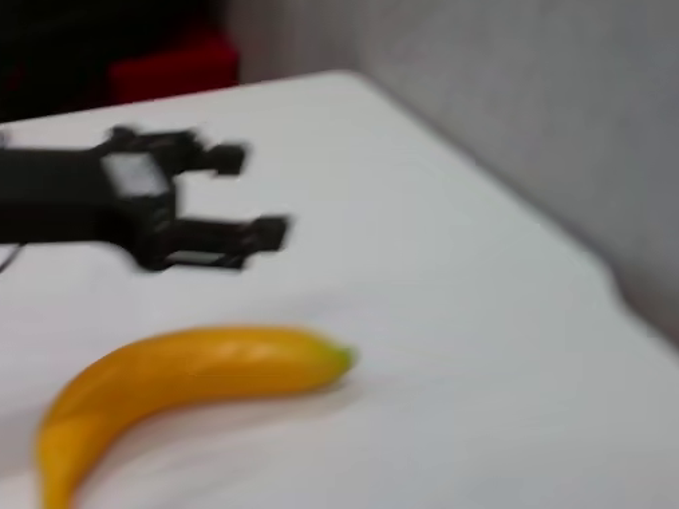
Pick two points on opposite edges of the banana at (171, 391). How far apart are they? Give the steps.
Real span ~ 16.8 cm
Edges: (36, 455), (304, 329)
Apparent span = sqrt((304 - 36)**2 + (455 - 329)**2) = 296 px
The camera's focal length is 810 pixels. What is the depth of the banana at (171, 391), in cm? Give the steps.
Depth = focal length * real span / apparent span = 810 * 16.8 / 296 = 46.0 cm
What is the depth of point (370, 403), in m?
0.50
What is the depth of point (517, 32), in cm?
67.3
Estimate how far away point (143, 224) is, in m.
0.37
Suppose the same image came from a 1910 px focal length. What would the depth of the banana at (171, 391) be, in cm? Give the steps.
Depth = focal length * real span / apparent span = 1910 * 16.8 / 296 = 108.4 cm
